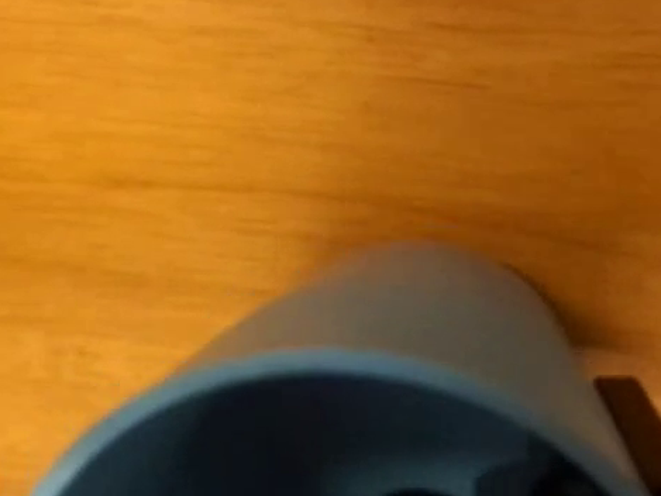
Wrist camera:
Distance from point <3, 422> to the blue plastic cup at <343, 427>?
=> 3.0 in
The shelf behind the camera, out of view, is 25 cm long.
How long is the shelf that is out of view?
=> The shelf is 25 cm long.
Range to point <202, 109>?
=> 7.5 in
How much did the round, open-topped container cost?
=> Can't tell from the photo
Estimate the camera's range to point <612, 343>.
=> 7.2 in
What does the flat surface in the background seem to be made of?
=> Wood
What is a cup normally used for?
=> Holding drinks
Range to the blue plastic cup at <343, 427>?
=> 7.5 in
